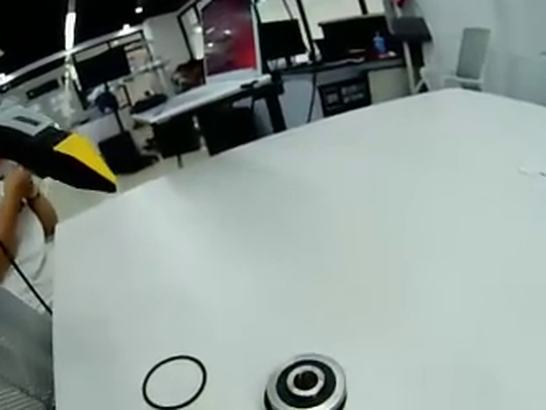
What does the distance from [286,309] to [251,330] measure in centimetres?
3.0

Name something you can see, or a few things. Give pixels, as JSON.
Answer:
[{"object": "rubber ring", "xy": [199, 379]}]

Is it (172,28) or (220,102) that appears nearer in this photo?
(220,102)

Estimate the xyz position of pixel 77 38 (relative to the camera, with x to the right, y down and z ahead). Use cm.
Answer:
(-279.3, -273.6, 432.9)

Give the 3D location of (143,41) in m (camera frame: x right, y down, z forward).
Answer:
(-1.853, -2.641, 4.760)

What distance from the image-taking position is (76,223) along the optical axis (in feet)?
1.572

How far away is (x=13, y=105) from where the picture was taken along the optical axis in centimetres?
19.4

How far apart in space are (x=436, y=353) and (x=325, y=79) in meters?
2.074

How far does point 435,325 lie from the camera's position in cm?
20.1

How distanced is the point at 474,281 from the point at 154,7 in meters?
5.675

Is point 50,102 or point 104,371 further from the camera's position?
point 50,102

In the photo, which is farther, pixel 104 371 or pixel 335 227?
pixel 335 227

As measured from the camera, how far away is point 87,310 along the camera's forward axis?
10.58 inches

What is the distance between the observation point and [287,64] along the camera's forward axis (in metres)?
2.643

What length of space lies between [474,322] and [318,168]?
32.3 cm

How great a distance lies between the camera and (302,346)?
20.4 cm

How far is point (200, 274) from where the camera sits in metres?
0.295

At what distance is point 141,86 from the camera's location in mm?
4184
